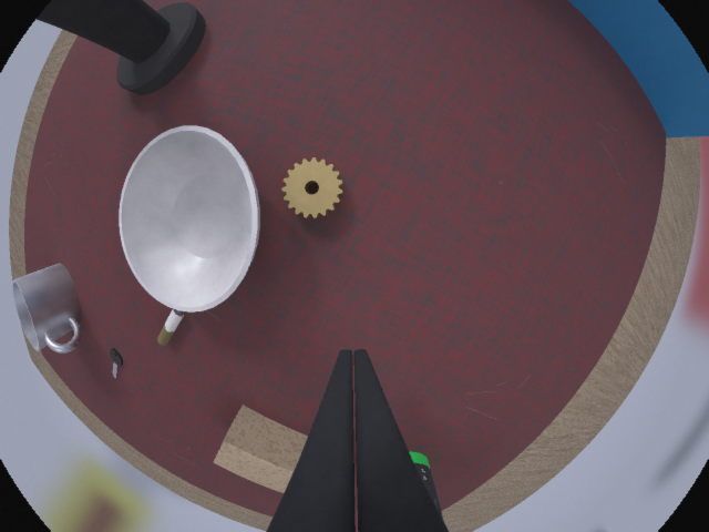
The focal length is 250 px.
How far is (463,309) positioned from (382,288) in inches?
2.48

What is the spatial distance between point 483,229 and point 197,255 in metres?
0.20

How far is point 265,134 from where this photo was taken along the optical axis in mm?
138

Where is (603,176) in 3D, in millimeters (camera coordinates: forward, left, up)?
(141, -233, 84)

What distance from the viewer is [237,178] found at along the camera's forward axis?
0.13m

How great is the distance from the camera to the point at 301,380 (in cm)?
18.1

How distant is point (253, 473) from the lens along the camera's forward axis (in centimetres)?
15.5

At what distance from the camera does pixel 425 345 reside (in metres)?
0.17

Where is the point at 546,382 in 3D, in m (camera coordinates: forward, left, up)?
(0.192, -0.206, -0.125)

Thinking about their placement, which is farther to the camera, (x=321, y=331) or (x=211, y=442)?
(x=211, y=442)

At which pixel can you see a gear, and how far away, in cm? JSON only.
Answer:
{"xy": [301, 182], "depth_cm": 13.5}

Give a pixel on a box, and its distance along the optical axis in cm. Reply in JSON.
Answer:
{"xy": [260, 450], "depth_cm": 15.6}

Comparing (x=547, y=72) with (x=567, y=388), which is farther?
(x=567, y=388)

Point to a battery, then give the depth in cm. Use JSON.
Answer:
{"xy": [170, 327], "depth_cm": 15.9}

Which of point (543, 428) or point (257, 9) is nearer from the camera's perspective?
point (257, 9)

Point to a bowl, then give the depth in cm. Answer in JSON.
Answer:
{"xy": [189, 218], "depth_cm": 14.6}

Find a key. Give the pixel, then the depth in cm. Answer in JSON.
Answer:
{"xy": [116, 360], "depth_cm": 18.0}

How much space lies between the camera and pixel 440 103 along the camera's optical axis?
13.4cm

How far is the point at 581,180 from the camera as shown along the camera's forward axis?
0.14 meters

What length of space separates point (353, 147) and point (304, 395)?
188 mm

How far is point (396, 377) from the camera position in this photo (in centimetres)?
18.1

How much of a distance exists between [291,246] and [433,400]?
172 millimetres
